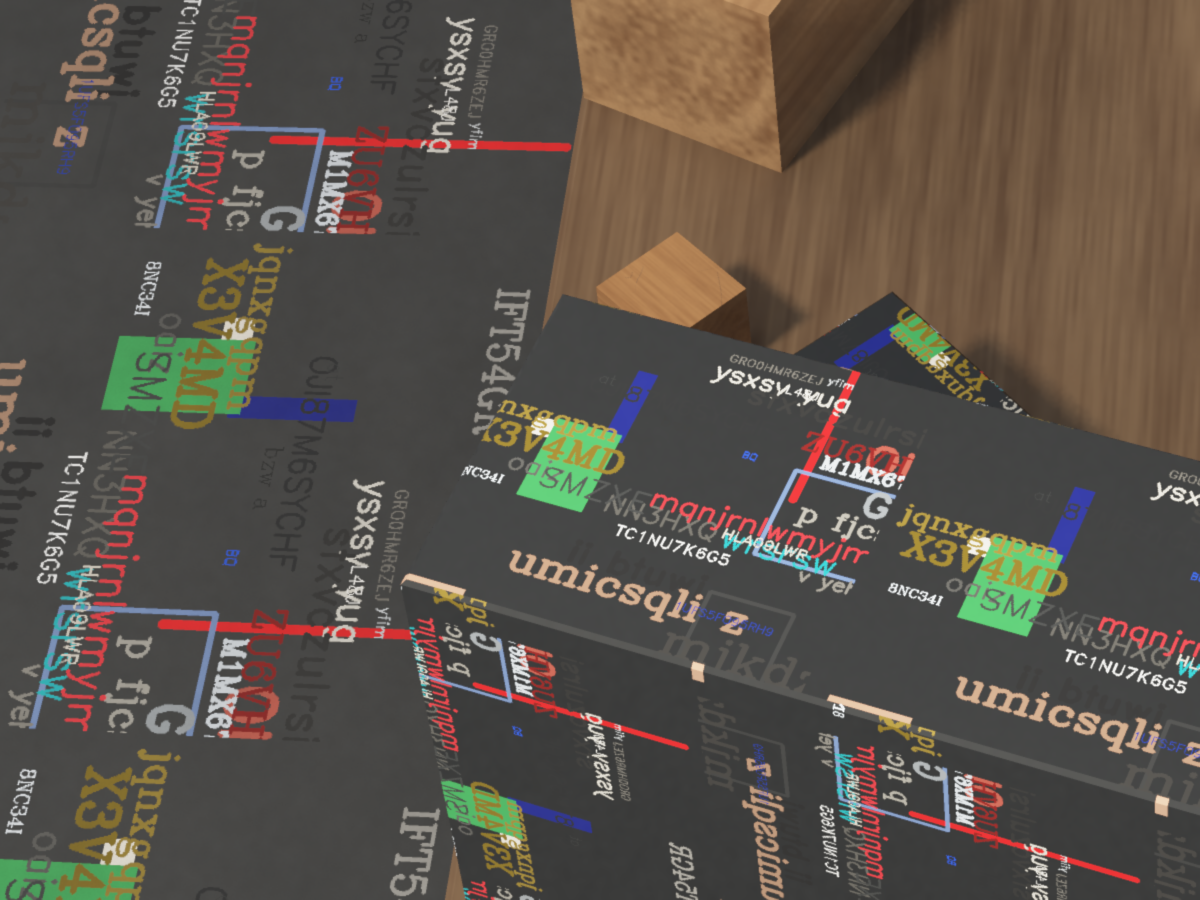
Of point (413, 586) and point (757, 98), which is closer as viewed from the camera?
point (413, 586)

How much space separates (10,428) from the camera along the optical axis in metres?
2.107

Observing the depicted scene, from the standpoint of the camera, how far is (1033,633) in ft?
2.203

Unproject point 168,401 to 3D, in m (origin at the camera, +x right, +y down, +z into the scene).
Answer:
(-0.209, -0.023, 2.109)

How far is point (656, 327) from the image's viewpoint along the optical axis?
0.718 meters

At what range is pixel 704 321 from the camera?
980 mm

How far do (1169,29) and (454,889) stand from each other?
0.293 metres

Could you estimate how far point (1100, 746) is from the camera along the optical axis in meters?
0.657

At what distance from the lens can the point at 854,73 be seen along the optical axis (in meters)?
1.054

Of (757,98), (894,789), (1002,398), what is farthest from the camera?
(757,98)

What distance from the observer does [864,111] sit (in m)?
1.048

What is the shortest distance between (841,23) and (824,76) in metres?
0.013

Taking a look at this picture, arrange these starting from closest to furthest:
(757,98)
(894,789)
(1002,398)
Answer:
(894,789), (1002,398), (757,98)

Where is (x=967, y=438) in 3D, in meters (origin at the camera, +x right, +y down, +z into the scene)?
(0.059, -0.002, 0.697)

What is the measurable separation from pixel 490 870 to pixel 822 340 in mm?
237

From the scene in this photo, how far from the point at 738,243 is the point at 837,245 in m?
0.023

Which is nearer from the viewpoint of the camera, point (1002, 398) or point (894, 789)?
point (894, 789)

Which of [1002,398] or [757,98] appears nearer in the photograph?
[1002,398]

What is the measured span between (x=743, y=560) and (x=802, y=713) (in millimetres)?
29

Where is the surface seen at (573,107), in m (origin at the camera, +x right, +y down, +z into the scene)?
(-0.013, -0.174, 2.210)

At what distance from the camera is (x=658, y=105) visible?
1.045m

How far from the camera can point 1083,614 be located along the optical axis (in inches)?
26.50

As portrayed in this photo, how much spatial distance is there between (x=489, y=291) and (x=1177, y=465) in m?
1.455
